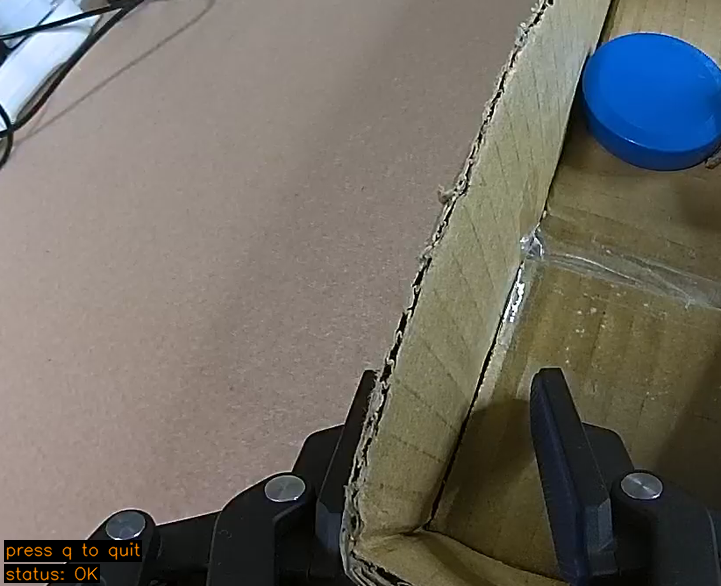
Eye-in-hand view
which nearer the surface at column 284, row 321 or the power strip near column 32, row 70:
the surface at column 284, row 321
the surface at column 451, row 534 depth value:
12.1 cm
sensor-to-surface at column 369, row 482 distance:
7.9 cm
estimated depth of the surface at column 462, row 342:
10.9 cm
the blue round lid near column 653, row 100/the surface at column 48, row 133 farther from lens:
the surface at column 48, row 133
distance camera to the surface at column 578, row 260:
13.9 cm
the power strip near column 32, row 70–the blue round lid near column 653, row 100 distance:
31.3 cm
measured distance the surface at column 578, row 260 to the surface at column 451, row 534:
8.0 cm
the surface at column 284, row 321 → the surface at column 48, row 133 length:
19.3 cm
